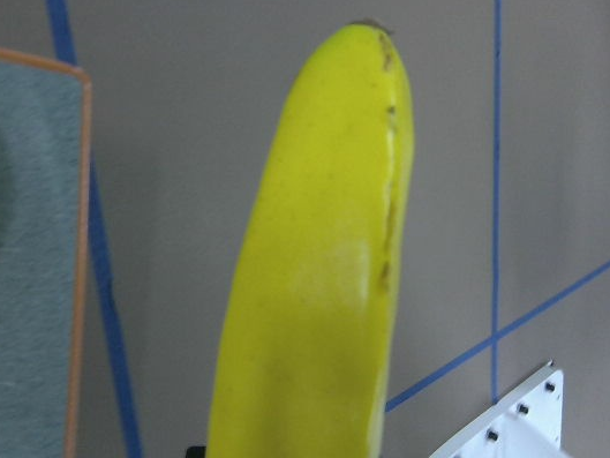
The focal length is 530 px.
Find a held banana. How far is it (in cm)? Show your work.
Location: (318, 273)
Edges: (246, 236), (401, 253)
Size in pixels = sqrt((401 - 246)^2 + (253 - 236)^2) = 156 px
True size ≈ 3.6 cm
Distance from the camera = focal length * true size / size in pixels = 530 * 3.6 / 156 = 12.2 cm
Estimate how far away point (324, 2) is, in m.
0.37
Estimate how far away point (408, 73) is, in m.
0.43
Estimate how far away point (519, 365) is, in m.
0.61
